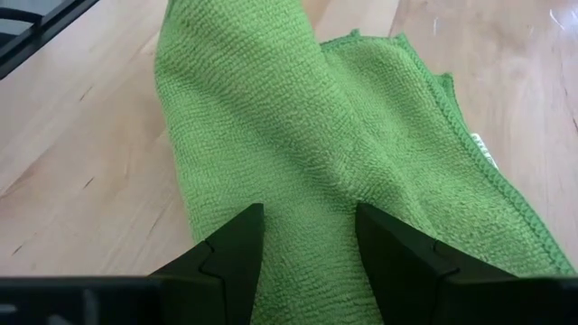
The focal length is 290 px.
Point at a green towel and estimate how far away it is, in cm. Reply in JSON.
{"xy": [307, 162], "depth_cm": 11.5}
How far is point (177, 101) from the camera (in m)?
0.12
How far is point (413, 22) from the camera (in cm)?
19.7
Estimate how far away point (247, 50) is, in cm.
11.1
